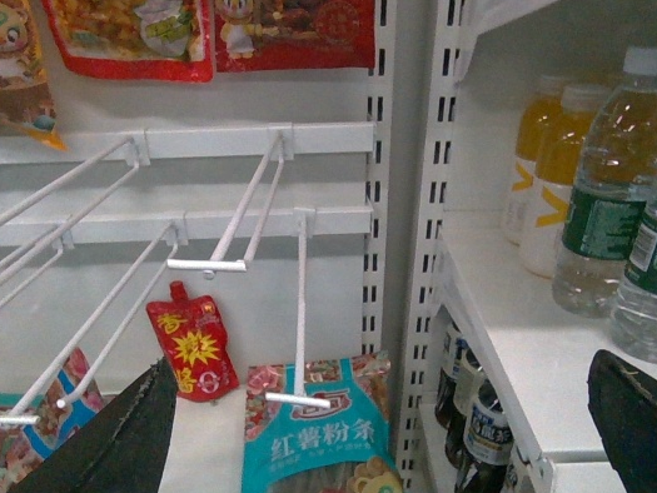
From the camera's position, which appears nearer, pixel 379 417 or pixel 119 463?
pixel 119 463

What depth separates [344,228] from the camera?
1.949 feet

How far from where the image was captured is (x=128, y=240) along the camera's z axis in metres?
0.580

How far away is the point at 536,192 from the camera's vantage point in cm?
48.8

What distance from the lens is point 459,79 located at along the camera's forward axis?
1.753ft

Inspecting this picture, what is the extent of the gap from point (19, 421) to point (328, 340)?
464 millimetres

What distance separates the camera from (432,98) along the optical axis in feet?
1.837

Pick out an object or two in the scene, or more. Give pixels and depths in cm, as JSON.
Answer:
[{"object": "snack packs", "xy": [323, 458], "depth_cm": 55.3}]

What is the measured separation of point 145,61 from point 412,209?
0.350 meters

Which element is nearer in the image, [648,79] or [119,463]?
[119,463]

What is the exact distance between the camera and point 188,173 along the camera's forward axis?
568mm

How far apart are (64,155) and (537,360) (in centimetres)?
49.8

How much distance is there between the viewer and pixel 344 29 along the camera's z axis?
456 millimetres

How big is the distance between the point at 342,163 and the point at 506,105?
0.628ft

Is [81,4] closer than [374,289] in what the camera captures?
Yes

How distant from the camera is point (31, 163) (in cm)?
54.1

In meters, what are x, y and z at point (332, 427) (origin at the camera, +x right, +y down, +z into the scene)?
(0.004, 0.215, 0.591)

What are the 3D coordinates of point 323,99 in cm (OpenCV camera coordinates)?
(-0.5, -15.8, 55.1)
